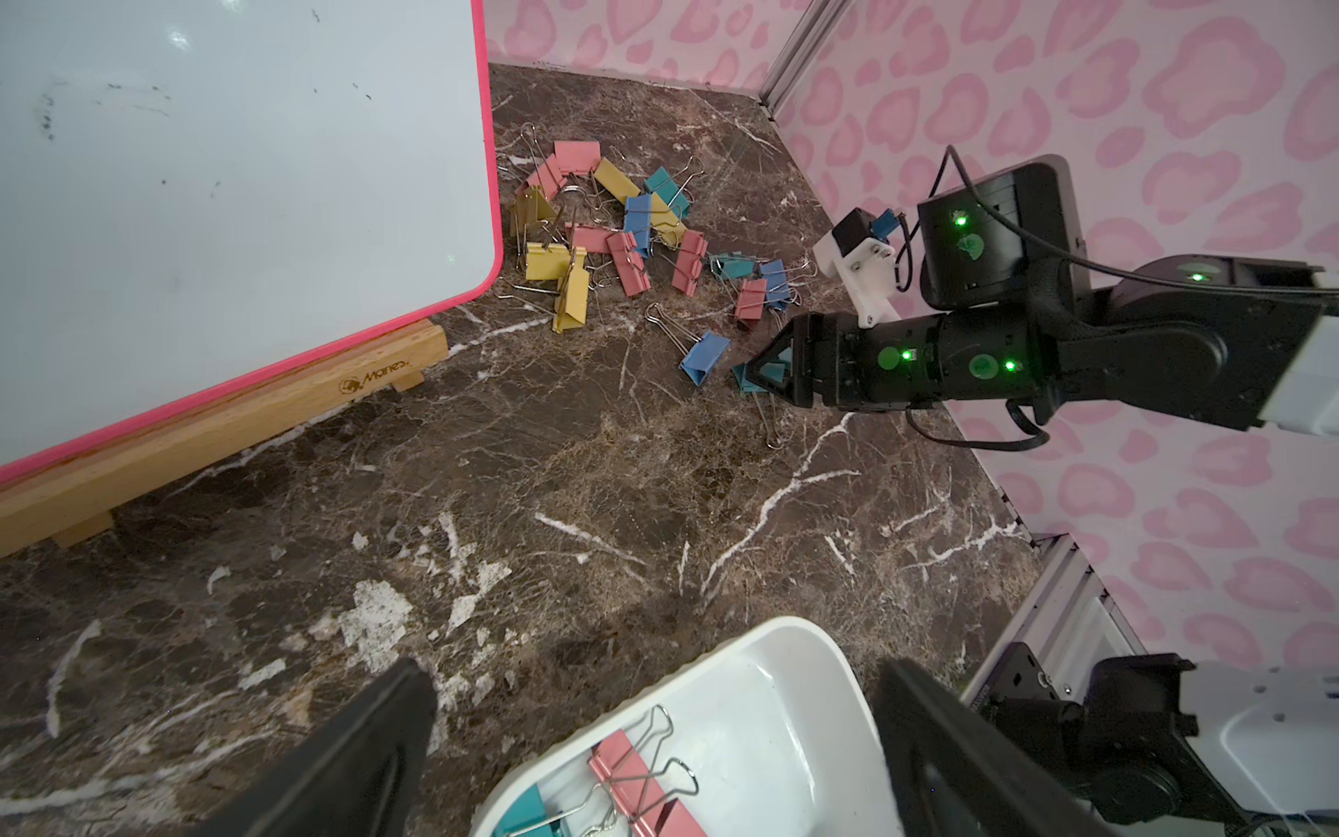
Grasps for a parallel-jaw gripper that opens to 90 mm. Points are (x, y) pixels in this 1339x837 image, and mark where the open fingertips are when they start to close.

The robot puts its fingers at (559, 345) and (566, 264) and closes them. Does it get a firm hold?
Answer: No

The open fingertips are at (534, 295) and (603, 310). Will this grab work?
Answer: Yes

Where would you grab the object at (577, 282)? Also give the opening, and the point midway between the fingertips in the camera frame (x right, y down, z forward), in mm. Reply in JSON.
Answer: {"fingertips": [[544, 297], [593, 312]], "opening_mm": 41, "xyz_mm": [-70, -86, 386]}

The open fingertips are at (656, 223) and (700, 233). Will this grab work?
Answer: No

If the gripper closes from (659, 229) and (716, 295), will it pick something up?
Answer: Yes

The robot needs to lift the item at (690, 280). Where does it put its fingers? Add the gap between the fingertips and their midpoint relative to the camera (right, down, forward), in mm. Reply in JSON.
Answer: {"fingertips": [[663, 261], [709, 271]], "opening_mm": 51, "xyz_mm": [30, -133, 443]}

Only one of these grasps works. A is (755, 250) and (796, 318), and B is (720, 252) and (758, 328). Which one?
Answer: A

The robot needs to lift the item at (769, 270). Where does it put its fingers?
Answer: [[744, 250], [778, 313]]

